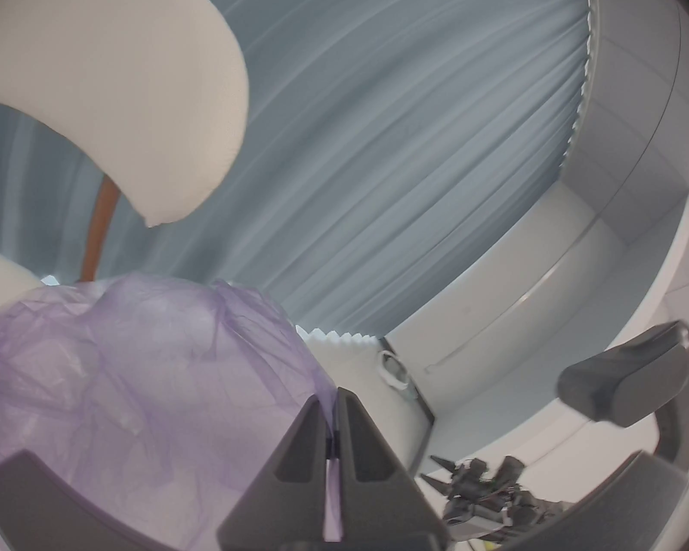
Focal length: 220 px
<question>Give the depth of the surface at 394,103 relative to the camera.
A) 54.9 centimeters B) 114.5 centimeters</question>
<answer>A) 54.9 centimeters</answer>
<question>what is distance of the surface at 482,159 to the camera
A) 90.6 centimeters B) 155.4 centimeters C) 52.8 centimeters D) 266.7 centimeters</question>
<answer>A) 90.6 centimeters</answer>
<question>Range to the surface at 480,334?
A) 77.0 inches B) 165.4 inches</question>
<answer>A) 77.0 inches</answer>
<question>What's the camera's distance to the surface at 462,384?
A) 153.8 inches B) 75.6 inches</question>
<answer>B) 75.6 inches</answer>
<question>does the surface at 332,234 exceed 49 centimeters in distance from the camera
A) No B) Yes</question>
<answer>B) Yes</answer>
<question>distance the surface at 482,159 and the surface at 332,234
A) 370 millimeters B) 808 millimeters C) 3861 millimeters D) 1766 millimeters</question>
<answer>B) 808 millimeters</answer>
